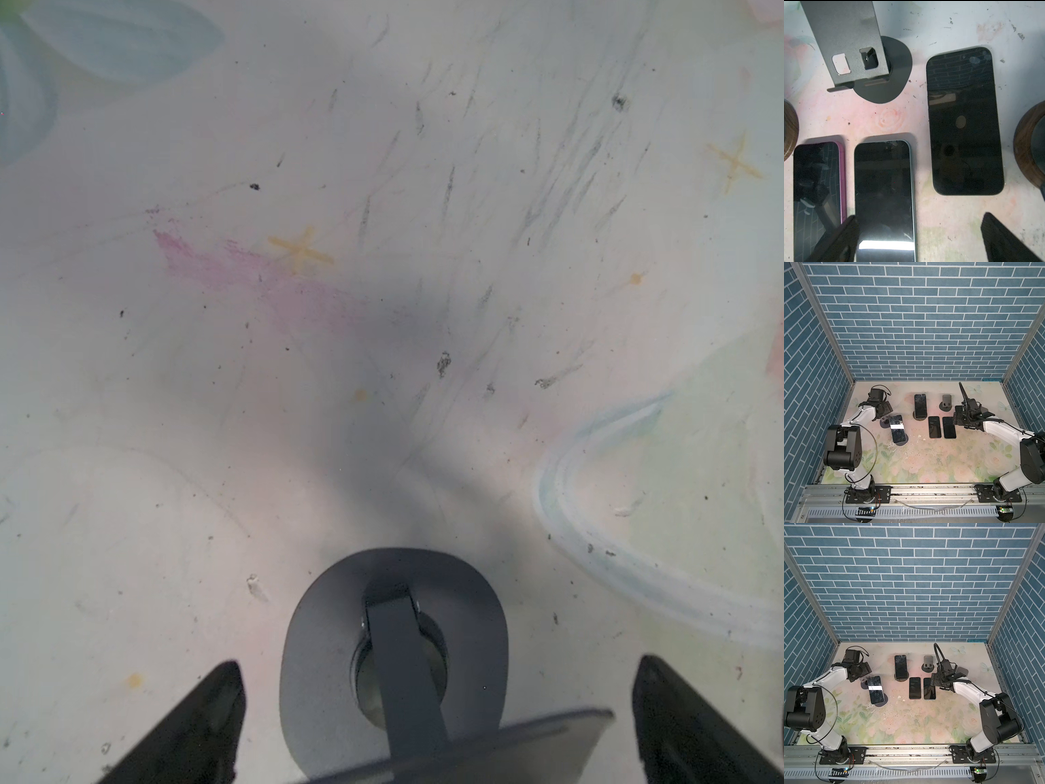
Question: Are my finger tips less than 1.7in off from the grey stand at (x=322, y=646)?
Answer: No

